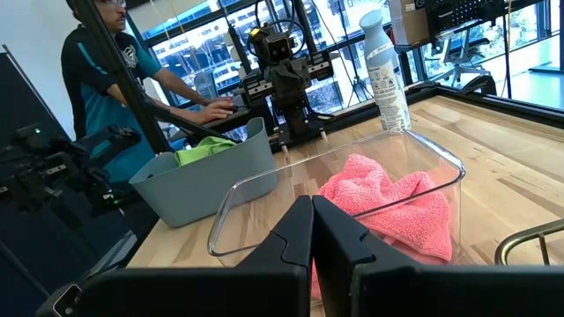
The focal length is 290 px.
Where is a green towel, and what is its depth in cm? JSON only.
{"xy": [214, 144], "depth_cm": 58.1}
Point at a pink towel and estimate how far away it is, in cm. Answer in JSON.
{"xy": [410, 224], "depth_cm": 26.3}
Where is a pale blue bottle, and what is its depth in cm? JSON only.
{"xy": [381, 55], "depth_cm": 54.2}
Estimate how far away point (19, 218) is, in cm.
192.1
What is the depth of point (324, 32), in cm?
358.6
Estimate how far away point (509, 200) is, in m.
0.33
